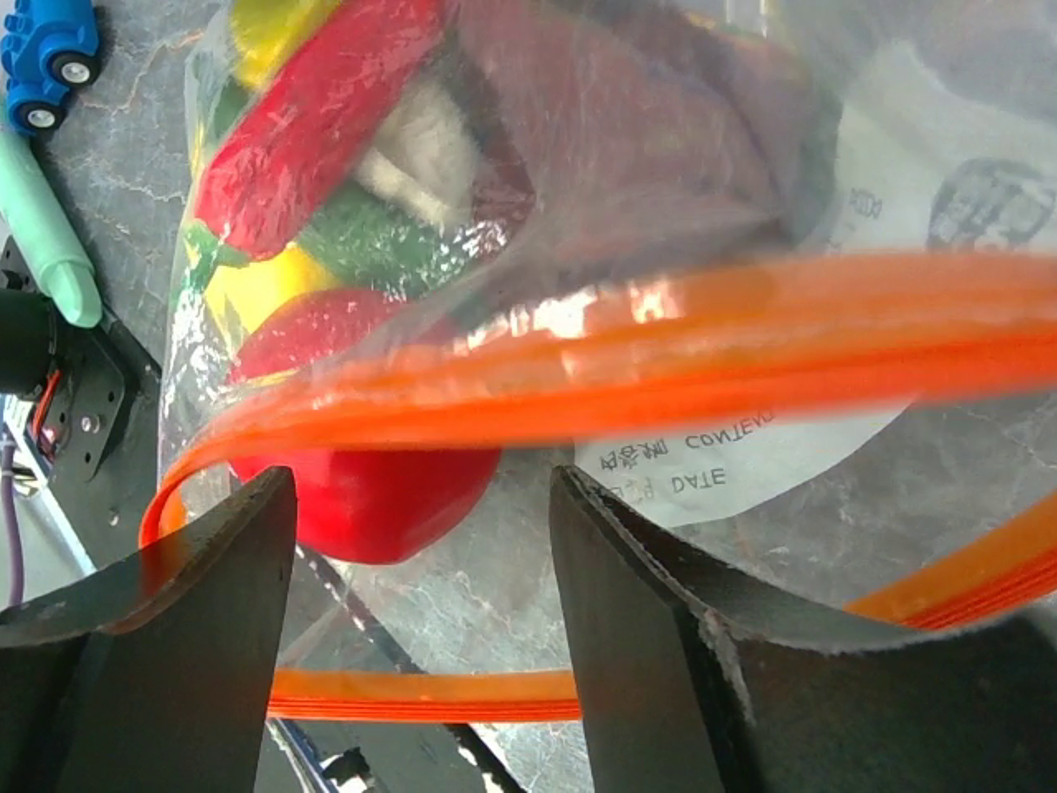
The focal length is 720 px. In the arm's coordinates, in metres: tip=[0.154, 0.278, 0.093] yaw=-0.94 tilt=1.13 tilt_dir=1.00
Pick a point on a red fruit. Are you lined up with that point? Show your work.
Red fruit: pixel (382, 499)
Going straight down, the gripper lands at: (599, 479)
Gap right in the image ≈ -0.021 m
Gap up in the image ≈ -0.005 m
Image right, in the arm's axes = (cos(yaw), sin(yaw)) = (cos(-0.94), sin(-0.94)) = (0.590, -0.808)
Image up, in the arm's axes = (-sin(yaw), cos(yaw)) = (0.808, 0.590)
Move = gap right · image right + gap up · image up = -0.021 · (0.590, -0.808) + (-0.005) · (0.808, 0.590) = (-0.016, 0.014) m
New position = tip + move = (0.154, 0.278) + (-0.016, 0.014) = (0.138, 0.292) m
Distance to move = √((-0.016)² + 0.014²) = 0.021 m
Lined up (within 0.02 m)? 0.021 ≥ 0.02, so no
